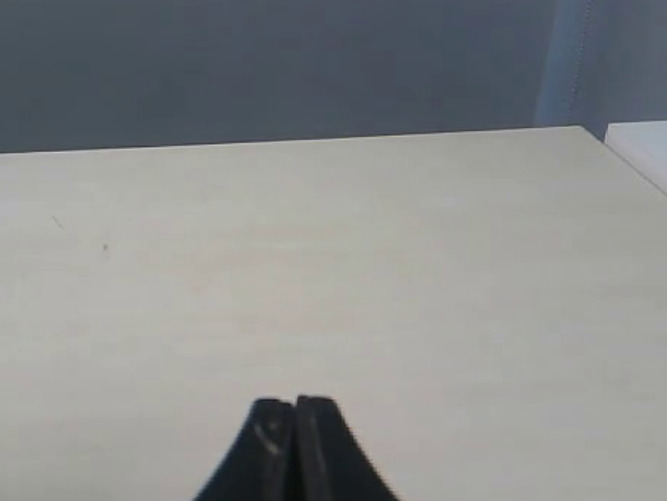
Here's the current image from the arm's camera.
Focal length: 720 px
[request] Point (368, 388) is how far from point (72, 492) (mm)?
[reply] around 149 millimetres
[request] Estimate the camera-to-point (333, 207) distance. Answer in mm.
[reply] around 532 millimetres
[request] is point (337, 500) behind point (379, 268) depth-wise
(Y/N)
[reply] N
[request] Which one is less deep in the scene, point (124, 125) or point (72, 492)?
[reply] point (72, 492)
